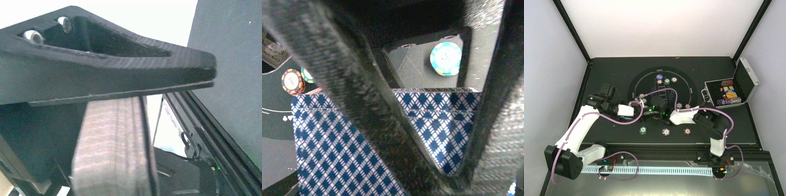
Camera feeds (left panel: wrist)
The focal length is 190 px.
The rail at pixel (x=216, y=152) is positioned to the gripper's right.
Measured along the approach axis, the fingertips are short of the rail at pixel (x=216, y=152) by 17.8 centimeters.
